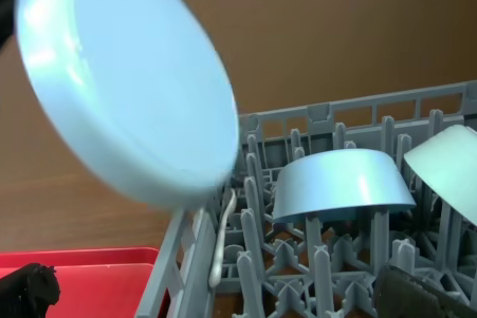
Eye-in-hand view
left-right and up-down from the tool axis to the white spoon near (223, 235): right by 1.1 centimetres / down by 15.1 centimetres
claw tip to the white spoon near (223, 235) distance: 26.4 centimetres
